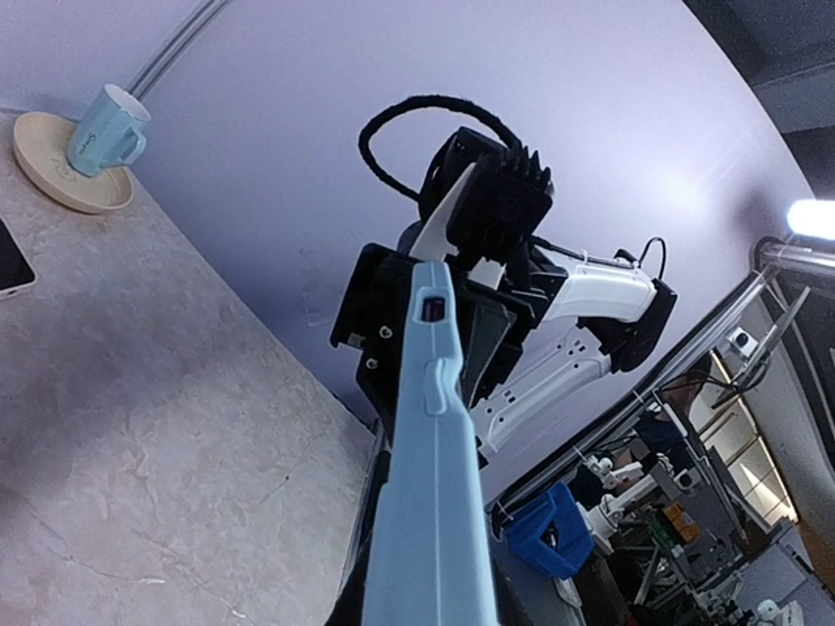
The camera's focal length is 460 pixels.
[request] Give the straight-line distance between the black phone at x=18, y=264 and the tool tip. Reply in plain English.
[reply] The gap between the jaw tips and the black phone at x=18, y=264 is about 0.419 m.
